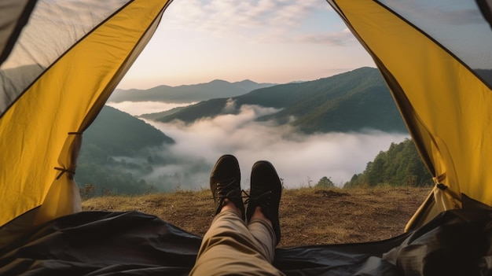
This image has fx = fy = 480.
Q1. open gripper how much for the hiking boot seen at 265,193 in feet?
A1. 0.3 feet

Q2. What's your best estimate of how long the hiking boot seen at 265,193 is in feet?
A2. 0.9 feet

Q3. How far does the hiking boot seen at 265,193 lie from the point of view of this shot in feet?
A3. 4.8 feet

